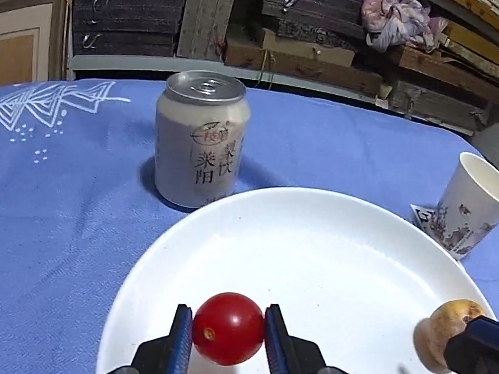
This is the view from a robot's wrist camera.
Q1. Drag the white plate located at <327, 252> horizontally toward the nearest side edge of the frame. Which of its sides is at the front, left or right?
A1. right

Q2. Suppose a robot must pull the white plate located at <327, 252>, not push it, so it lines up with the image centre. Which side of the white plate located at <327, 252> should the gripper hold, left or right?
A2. left

